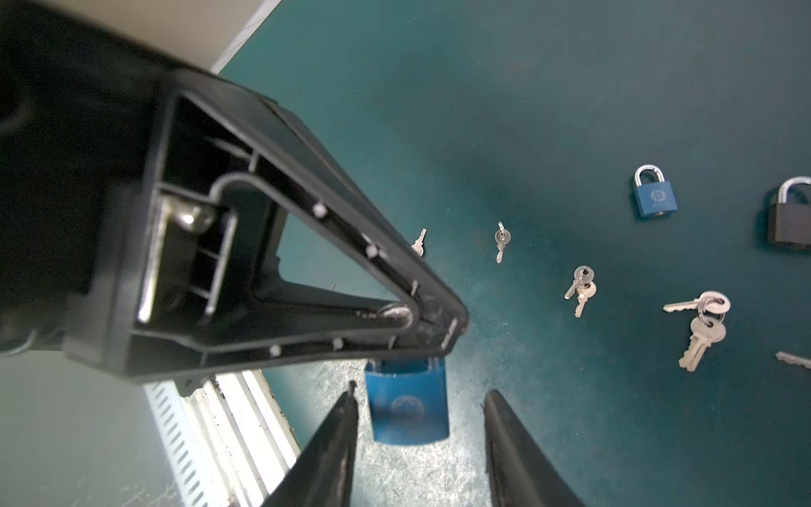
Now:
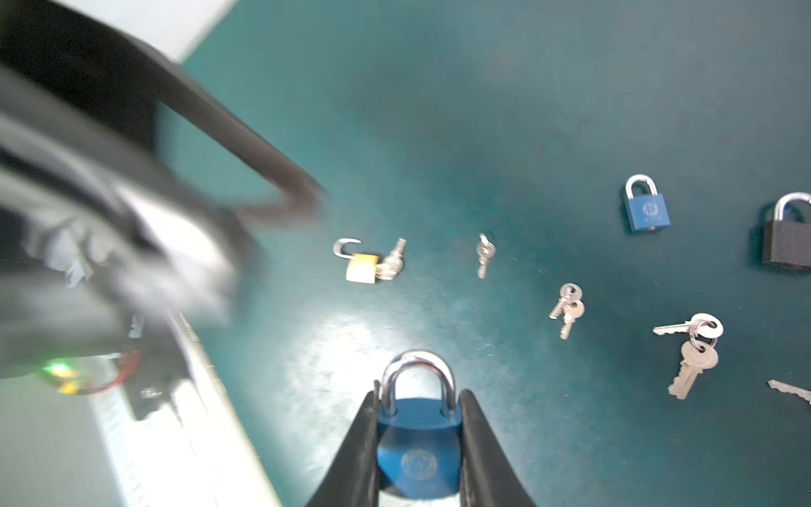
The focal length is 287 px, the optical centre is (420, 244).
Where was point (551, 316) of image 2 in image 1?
[565, 296]
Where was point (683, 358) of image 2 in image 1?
[692, 332]
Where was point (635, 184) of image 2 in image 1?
[643, 173]
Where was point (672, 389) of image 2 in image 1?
[682, 362]
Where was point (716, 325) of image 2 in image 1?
[724, 301]
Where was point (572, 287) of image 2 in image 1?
[584, 269]
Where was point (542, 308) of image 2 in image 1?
[557, 289]
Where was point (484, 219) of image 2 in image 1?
[501, 209]
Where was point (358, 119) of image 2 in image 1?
[382, 121]
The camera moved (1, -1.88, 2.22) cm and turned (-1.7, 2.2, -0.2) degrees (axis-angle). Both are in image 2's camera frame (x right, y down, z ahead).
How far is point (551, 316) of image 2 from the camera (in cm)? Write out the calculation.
Same point in image 1: (565, 296)
Lens distortion: small
With the camera's turn undone = (565, 296) rotated by (1.7, -2.2, 0.2) degrees = (551, 287)
Shift in y = 287 - 316 = -29 px
Pixels from centre = 287 - 244 = 43 px
Depth = (focal length * move down - pixels from centre * move ahead) / shift = (287 * (-1.88) - 43 * 2.22) / (-29) = (-539.56 - 95.46) / (-29) = -635.02 / (-29) = 21.9 cm
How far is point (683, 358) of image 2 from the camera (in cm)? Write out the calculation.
Same point in image 1: (692, 332)
Lens distortion: small
With the camera's turn undone = (692, 332) rotated by (1.7, -2.2, 0.2) degrees = (669, 321)
Shift in y = 321 - 358 = -37 px
Pixels from centre = 321 - 244 = 77 px
Depth = (focal length * move down - pixels from centre * move ahead) / shift = (287 * (-1.88) - 77 * 2.22) / (-37) = (-539.56 - 170.94) / (-37) = -710.5 / (-37) = 19.2 cm
